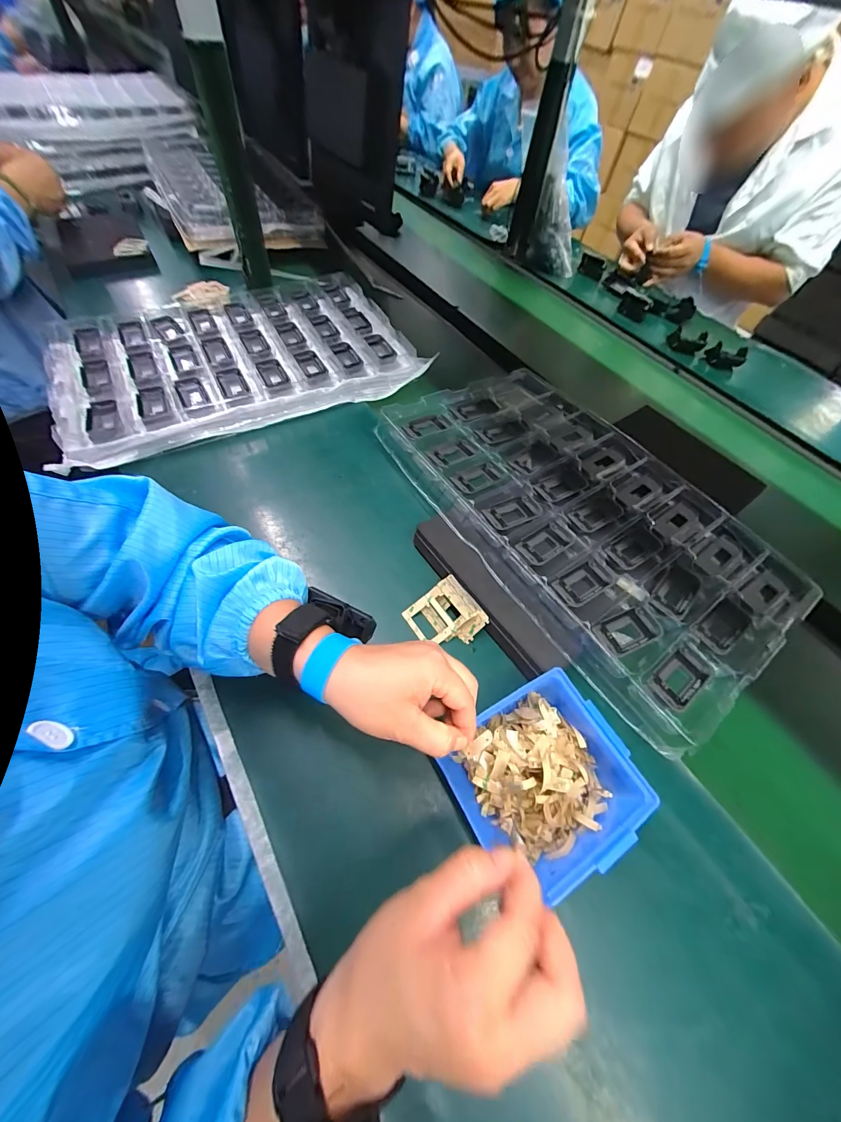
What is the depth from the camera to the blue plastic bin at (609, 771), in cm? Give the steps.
Edges: (485, 710), (608, 869)
Real size across the line of sight ≈ 16.9 cm
Apparent size = √((608 − 485)² + (869 − 710)²) = 201 px
Focal length ≈ 370 px
Distance = focal length × real size ÷ apparent size = 370 × 16.9 ÷ 201 = 31.1 cm
